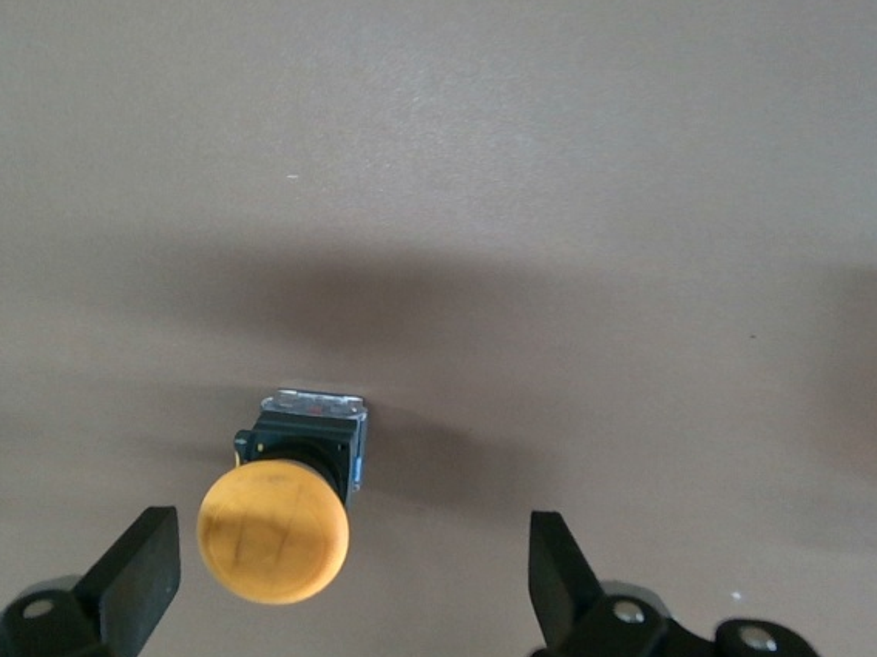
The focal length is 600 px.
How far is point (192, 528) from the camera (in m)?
0.234
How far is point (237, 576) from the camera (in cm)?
15.0
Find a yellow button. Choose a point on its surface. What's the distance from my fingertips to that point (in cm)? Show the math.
Where the fingertips would meet: pixel (359, 526), depth ≈ 16.4 cm
Yellow button: pixel (274, 534), depth ≈ 14.9 cm
Forward = object depth − fingertip depth = 14.9 − 16.4 = -1.5 cm
Right of the fingertips ≈ -2.0 cm
Down from the fingertips ≈ -0.4 cm
Straight-line distance = √(forward² + right² + down²) = √((-1.5)² + (-2.0)² + (-0.4)²) = 2.5 cm
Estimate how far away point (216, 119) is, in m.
0.210
